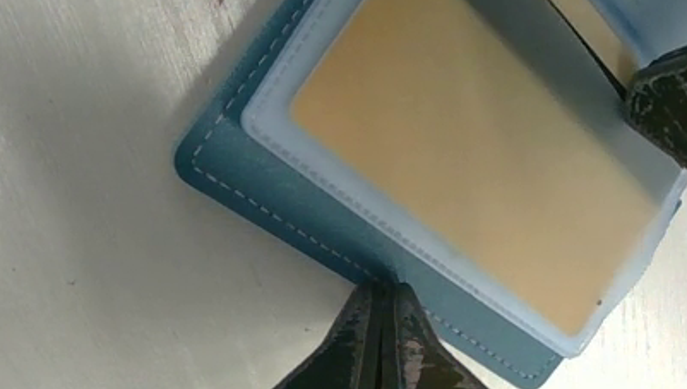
Input: Can you tell how far pixel (110, 91) is from the camera? No need to be exact.
Output: 120 mm
Input: Can you tell how far pixel (355, 333) is from the camera? No need to be exact.
Output: 111 mm
Input: Can you tell how far pixel (681, 365) is from the camera? No need to be exact.
Output: 195 mm
Input: Can you tell how far pixel (274, 182) is from the camera? No need to be exact.
Output: 129 mm
Input: Can you tell how far pixel (290, 353) is from the camera? No need to be exact.
Output: 147 mm
Input: Can you tell how far pixel (417, 33) is from the camera? No need to be exact.
Output: 126 mm
Input: Estimate, in the real 3D scene, the distance from pixel (274, 182) to pixel (662, 237). No need to be exact.
Output: 92 mm
